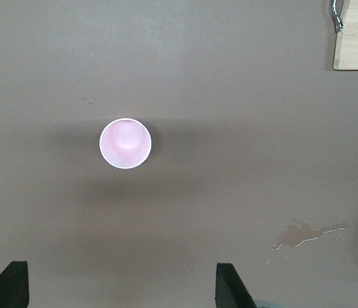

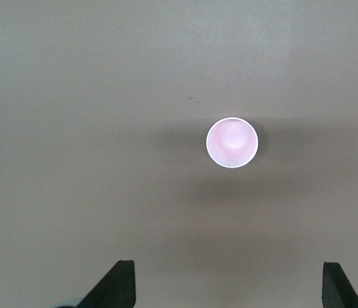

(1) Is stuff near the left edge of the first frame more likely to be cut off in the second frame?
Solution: no
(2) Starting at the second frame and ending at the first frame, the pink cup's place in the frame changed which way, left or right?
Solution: left
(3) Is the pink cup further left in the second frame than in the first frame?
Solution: no
